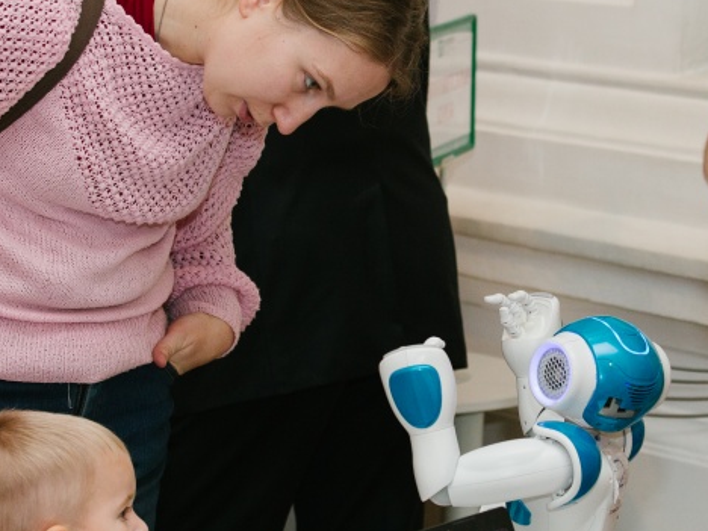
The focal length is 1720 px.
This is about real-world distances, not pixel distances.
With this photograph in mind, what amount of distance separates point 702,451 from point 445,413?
1.43 metres

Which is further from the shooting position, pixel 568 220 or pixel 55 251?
pixel 568 220

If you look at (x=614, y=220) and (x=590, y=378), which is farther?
(x=614, y=220)

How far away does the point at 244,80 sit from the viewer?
1.75 metres

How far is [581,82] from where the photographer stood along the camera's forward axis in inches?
128

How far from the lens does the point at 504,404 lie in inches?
110

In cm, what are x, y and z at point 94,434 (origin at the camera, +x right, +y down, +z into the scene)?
(-26, 17, 175)

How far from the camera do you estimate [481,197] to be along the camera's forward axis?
11.2ft

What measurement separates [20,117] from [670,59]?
164 centimetres

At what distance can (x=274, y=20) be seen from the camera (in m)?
1.74

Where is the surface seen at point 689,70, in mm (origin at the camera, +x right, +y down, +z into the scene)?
(606, -353, 3090)

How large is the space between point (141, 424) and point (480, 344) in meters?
1.56

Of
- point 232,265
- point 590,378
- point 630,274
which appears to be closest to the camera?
point 590,378

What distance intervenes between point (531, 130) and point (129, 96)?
1.66m

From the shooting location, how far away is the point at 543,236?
10.5 feet

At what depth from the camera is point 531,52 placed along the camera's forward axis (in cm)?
335

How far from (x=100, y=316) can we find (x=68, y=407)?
105 mm

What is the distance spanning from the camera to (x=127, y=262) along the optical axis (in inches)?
74.4

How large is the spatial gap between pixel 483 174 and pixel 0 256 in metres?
1.73

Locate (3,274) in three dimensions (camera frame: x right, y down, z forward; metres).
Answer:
(-0.36, 0.01, 1.82)

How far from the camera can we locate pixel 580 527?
1.80 m

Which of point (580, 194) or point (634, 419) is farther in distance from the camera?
point (580, 194)

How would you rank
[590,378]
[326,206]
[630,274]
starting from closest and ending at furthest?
[590,378], [326,206], [630,274]
